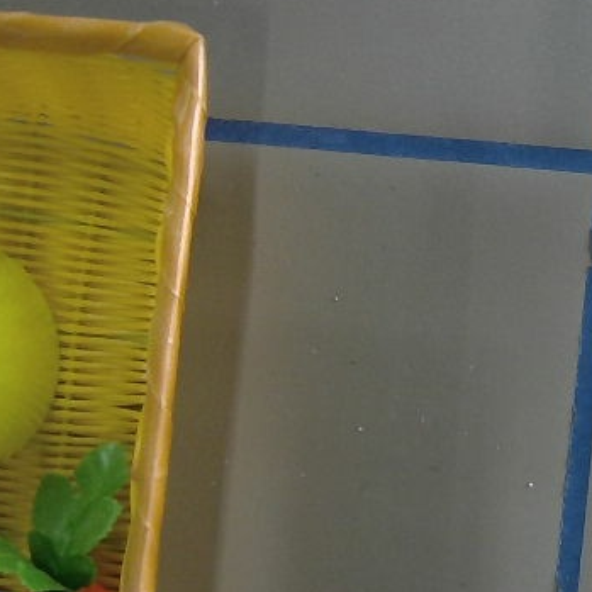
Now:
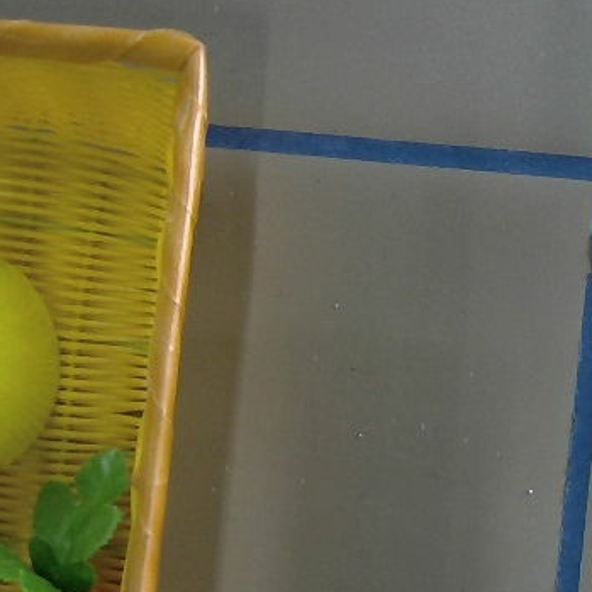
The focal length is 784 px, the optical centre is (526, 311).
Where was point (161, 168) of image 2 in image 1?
[161, 162]
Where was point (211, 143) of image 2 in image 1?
[210, 136]
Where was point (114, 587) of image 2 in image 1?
[113, 581]
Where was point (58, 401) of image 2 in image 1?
[57, 394]
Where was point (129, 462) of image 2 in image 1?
[129, 455]
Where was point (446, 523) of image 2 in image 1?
[447, 516]
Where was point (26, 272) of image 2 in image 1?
[25, 265]
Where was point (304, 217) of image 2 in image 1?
[304, 211]
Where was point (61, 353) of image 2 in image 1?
[61, 347]
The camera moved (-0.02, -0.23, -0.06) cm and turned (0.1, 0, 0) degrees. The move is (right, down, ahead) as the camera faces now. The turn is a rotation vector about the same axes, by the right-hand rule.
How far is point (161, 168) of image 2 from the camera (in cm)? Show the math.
In image 1: (161, 162)
Lens distortion: small
With the camera's turn undone = (161, 162) rotated by (-0.1, 0, 0) degrees = (161, 163)
Disparity in y = 163 - 168 = -5 px, too small to triangulate
Depth by eye: about 33.8 cm
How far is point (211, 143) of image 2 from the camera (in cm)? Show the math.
In image 1: (210, 136)
Lens distortion: small
With the camera's turn undone = (210, 136) rotated by (-0.1, 0, 0) degrees = (210, 137)
Disparity in y = 137 - 143 = -6 px, too small to triangulate
Depth by eye: about 34.8 cm
